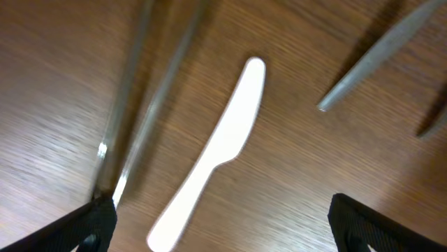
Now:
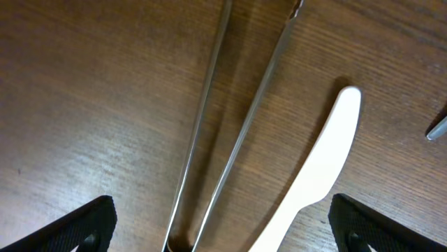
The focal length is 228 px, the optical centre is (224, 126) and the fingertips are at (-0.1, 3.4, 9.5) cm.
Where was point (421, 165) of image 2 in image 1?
[314, 132]
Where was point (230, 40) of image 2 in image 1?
[157, 7]
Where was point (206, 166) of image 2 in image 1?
[132, 124]
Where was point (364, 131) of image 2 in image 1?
[269, 99]
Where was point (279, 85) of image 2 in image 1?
[199, 53]
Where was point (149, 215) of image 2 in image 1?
[81, 169]
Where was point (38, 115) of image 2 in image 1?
out of view
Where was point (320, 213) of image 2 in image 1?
[232, 172]
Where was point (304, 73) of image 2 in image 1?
[220, 43]
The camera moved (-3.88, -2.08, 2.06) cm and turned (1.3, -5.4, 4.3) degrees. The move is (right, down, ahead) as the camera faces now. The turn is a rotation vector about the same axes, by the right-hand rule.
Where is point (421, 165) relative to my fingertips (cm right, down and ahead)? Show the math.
Match in image 1: (314, 132)
Lens distortion: small
Corrected for the turn = (314, 132) rotated by (-1.3, 5.4, -4.3) degrees = (340, 130)
Parallax in x = 340 − 421 = -81 px
Pixels from centre = 340 − 224 = 116 px
Depth = (focal length × move right − pixels from centre × move ahead) ÷ parallax = (228 × (-3.88) − 116 × 2.06) ÷ (-81) = (-884.64 − 238.96) ÷ (-81) = -1123.6 ÷ (-81) = 13.9 cm
Right of the camera ≈ 12.2 cm
Down from the camera ≈ 2.4 cm
Offset = (right, down, depth) − fingertips = (12.2, 2.4, 13.9) − (-0.1, 3.4, 9.5) = (12.3, -1.0, 4.4) cm
Between the fingers? no
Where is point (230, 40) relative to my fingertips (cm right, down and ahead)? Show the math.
Match in image 1: (157, 7)
Lens distortion: small
Corrected for the turn = (157, 7) rotated by (-1.3, 5.4, -4.3) degrees = (172, 21)
Parallax in x = 172 − 230 = -58 px
Pixels from centre = 172 − 224 = -52 px
Depth = (focal length × move right − pixels from centre × move ahead) ÷ parallax = (228 × (-3.88) − (-52) × 2.06) ÷ (-58) = (-884.64 − (-107.12)) ÷ (-58) = -777.52 ÷ (-58) = 13.4 cm
Right of the camera = (x − centre x) × depth ÷ focal length = (230 − 224) × 13.4 ÷ 228 = 0.4 cm
Down from the camera = (y − centre y) × depth ÷ focal length = (40 − 126) × 13.4 ÷ 228 = -5.1 cm
Offset = (right, down, depth) − fingertips = (0.4, -5.1, 13.4) − (-0.1, 3.4, 9.5) = (0.5, -8.5, 3.9) cm
Between the fingers? no
